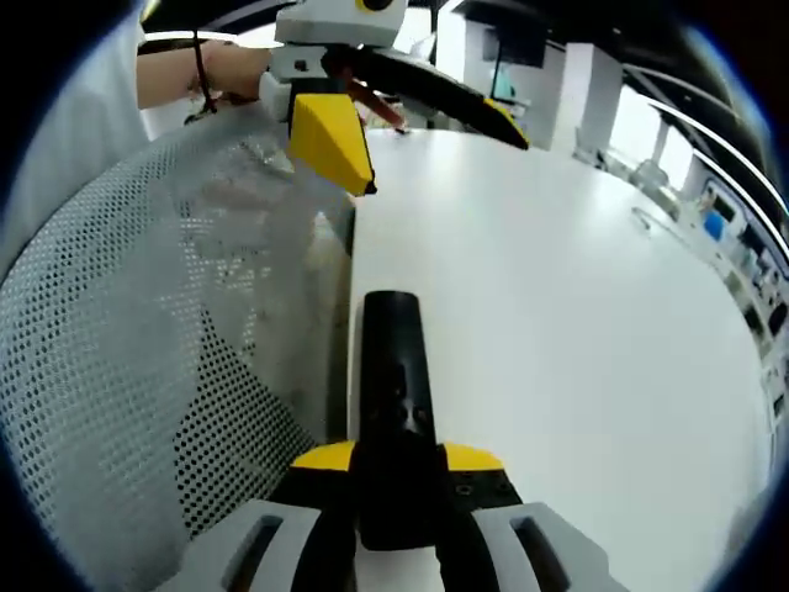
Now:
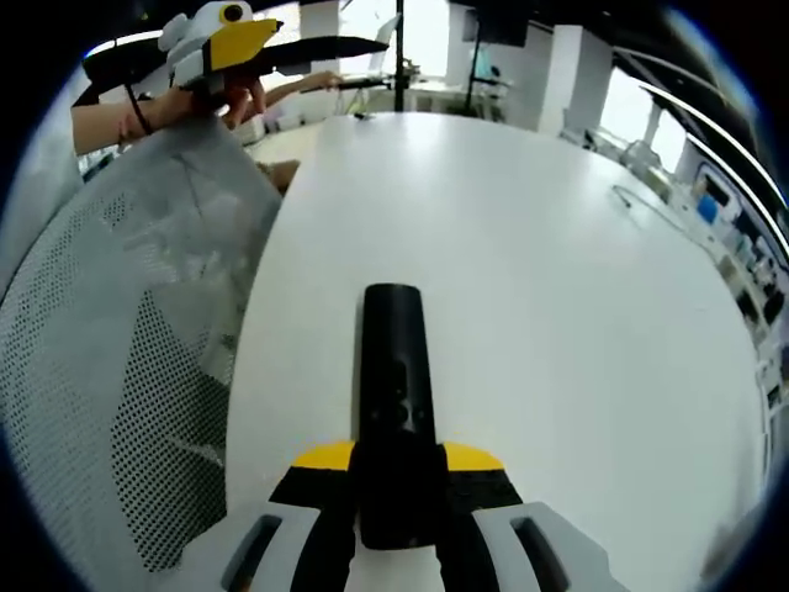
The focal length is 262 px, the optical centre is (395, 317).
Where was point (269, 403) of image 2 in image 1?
hidden
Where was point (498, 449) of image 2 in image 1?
[590, 423]
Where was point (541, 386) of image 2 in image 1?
[610, 374]
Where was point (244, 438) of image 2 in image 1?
hidden
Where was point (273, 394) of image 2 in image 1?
hidden
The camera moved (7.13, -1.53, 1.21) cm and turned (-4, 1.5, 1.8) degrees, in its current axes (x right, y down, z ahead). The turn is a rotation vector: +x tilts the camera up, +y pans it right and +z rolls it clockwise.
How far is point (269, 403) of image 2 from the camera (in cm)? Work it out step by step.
Match in image 1: hidden, so can't triangulate
Depth by eye: about 13.4 cm
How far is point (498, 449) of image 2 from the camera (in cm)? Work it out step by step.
Match in image 1: (590, 423)
Lens distortion: too large to triangulate
Depth by eye: about 12.2 cm
